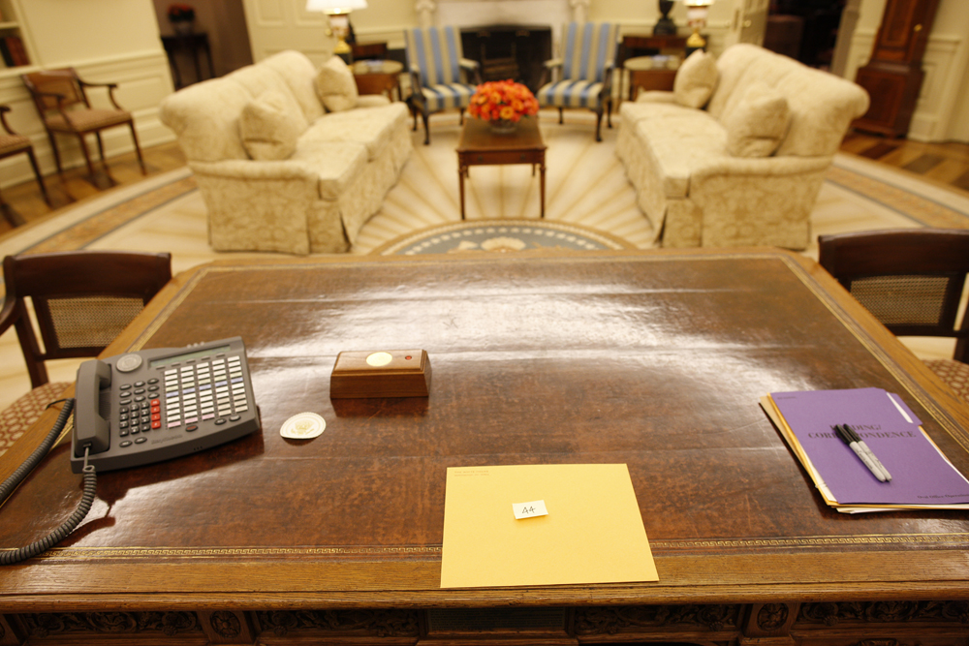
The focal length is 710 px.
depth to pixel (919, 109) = 460 centimeters.
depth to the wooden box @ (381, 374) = 128 centimeters.
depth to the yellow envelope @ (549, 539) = 108 centimeters.
